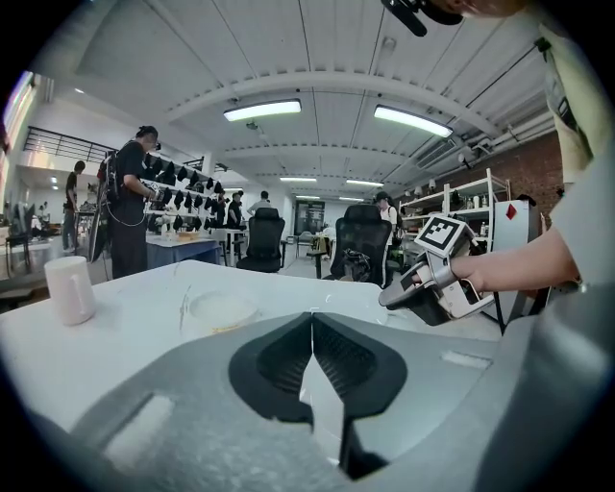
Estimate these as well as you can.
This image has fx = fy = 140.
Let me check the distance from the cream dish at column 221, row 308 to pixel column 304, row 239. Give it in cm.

about 410cm

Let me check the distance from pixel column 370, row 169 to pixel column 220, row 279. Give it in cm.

about 491cm

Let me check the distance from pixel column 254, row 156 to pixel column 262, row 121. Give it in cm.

about 153cm

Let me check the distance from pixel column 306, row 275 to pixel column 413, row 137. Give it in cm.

about 358cm

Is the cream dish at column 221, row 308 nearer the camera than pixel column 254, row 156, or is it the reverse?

the cream dish at column 221, row 308

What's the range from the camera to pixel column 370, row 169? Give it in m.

about 4.09m

